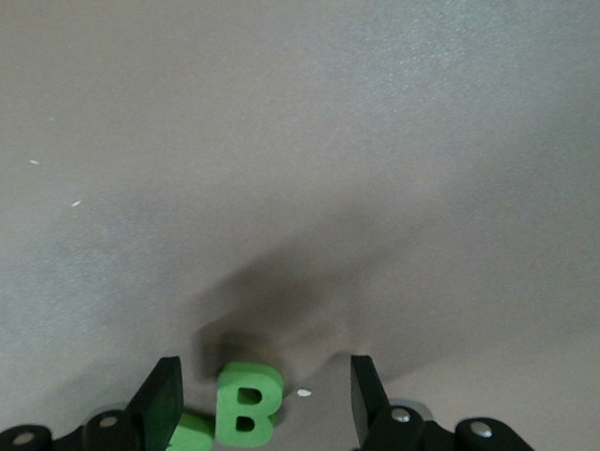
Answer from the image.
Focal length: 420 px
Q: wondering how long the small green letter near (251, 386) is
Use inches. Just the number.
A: 1.2
